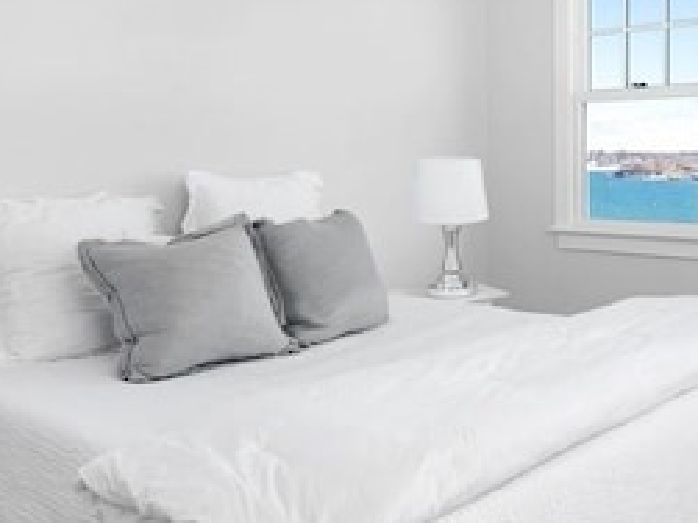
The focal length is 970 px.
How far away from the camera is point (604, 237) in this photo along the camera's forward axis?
474 cm

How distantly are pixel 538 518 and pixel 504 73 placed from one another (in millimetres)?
3649

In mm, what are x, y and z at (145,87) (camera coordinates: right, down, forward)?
(-752, -659, 3827)

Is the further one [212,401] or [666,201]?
[666,201]

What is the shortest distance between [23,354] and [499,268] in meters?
2.85

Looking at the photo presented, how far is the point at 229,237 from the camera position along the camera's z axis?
10.1ft

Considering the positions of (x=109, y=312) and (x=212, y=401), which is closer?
(x=212, y=401)

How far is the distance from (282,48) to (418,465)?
2.90 meters

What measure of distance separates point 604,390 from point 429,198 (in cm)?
224

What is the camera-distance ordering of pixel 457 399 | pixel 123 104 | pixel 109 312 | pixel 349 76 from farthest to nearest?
pixel 349 76, pixel 123 104, pixel 109 312, pixel 457 399

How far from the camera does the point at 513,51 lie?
16.8 ft

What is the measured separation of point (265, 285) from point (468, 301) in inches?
47.5

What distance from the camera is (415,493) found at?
1674 mm

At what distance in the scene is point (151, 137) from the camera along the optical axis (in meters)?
3.85

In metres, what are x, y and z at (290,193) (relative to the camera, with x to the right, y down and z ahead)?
(-0.22, -0.27, 3.99)

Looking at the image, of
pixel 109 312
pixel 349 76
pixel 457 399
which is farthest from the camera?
pixel 349 76

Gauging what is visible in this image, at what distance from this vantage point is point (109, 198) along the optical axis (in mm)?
3484

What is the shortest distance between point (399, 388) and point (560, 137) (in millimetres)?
3063

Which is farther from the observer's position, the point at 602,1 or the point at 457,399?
the point at 602,1

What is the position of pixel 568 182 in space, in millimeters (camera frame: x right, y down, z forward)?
(1138, -408, 4908)

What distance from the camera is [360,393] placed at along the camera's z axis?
2.09 meters

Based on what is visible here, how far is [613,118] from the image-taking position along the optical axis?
4.80m

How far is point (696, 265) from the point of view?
4.39 m
